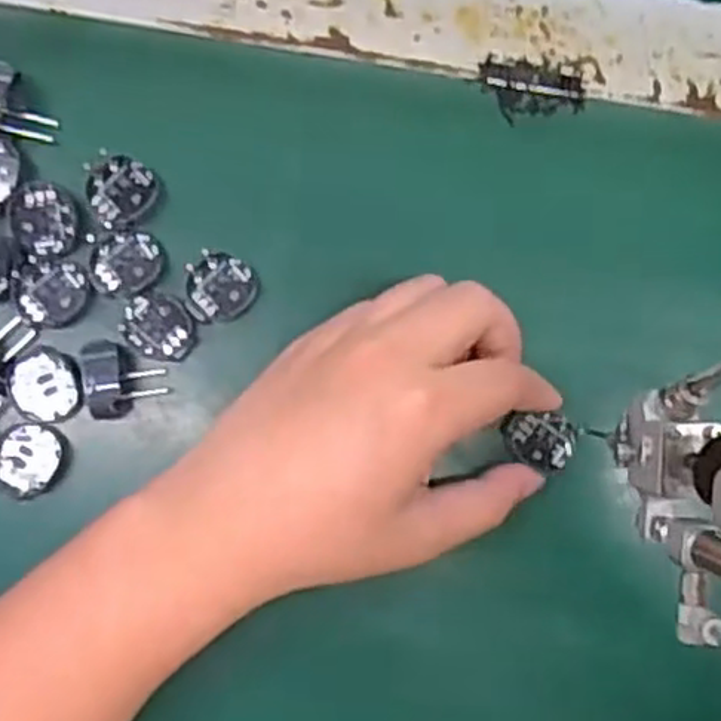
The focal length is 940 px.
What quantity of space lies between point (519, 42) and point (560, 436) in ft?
0.54

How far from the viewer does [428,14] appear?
1.287 ft

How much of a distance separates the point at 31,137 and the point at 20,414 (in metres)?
0.11

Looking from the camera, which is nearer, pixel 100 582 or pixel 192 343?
pixel 100 582

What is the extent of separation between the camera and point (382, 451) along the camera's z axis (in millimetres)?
317

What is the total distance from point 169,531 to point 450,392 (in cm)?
10.6

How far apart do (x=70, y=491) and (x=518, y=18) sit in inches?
10.47

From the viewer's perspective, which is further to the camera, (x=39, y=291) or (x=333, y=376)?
(x=39, y=291)

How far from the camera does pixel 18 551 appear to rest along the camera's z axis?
1.218 ft

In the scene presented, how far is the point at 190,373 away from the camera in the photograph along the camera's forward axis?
38.0 centimetres

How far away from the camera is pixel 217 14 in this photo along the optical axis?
385mm

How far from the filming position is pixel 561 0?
1.305 feet

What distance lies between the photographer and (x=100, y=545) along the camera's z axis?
1.049 ft

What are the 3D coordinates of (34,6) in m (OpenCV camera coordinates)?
(-0.128, -0.140, 0.380)

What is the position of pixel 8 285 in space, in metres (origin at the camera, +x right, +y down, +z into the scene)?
(-0.134, -0.028, 0.365)

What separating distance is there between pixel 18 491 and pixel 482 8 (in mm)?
270

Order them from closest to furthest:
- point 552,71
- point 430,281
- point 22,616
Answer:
point 22,616
point 430,281
point 552,71

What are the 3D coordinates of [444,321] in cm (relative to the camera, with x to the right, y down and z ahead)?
(3.0, -1.4, 33.6)

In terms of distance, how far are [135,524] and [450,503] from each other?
4.45 inches

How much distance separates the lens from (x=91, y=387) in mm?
354

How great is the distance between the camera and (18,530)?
37.0cm

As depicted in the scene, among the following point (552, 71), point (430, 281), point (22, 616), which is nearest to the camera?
point (22, 616)

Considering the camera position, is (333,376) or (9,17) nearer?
(333,376)
